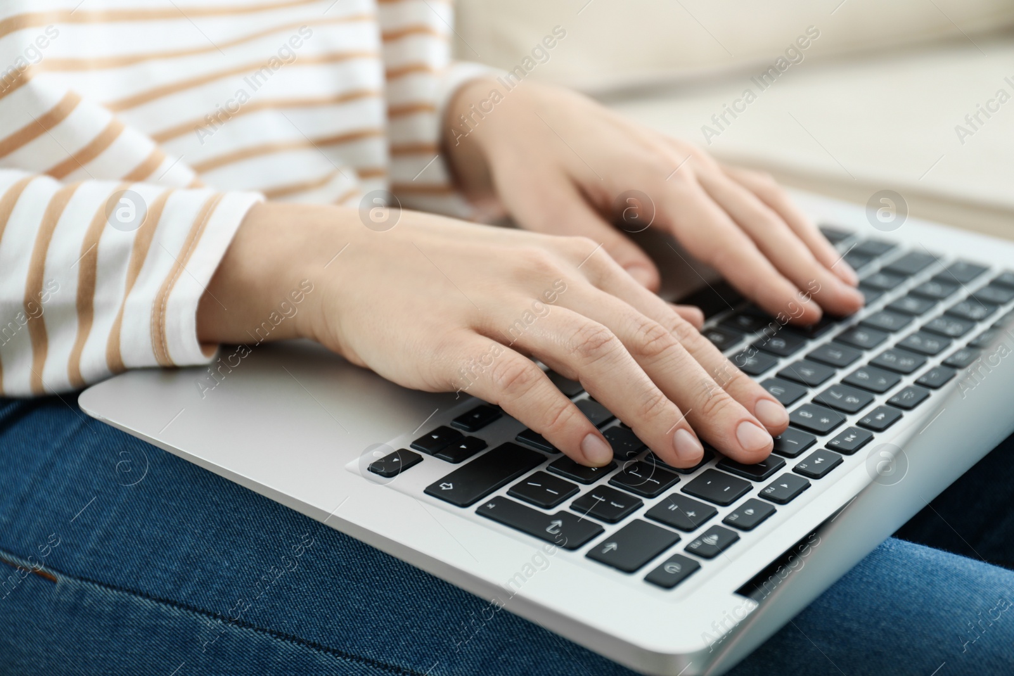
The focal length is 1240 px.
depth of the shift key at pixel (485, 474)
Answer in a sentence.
The scene depth at the shift key at pixel (485, 474) is 34.4cm.

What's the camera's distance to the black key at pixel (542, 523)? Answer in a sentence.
Looking through the camera, the black key at pixel (542, 523) is about 32.3cm away.

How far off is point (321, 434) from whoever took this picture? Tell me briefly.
In this image, the depth of point (321, 434) is roughly 36.5cm.

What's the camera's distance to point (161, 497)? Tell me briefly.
Point (161, 497) has a depth from the camera of 39.0cm.

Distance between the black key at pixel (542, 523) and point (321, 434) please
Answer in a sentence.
The segment joining the black key at pixel (542, 523) and point (321, 434) has a length of 7.9cm.

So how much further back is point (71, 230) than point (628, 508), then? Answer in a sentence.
The depth gap between point (628, 508) and the farther point (71, 230) is 7.0cm.

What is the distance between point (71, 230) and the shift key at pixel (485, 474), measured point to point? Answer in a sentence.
The distance of point (71, 230) from the shift key at pixel (485, 474) is about 16.2cm.

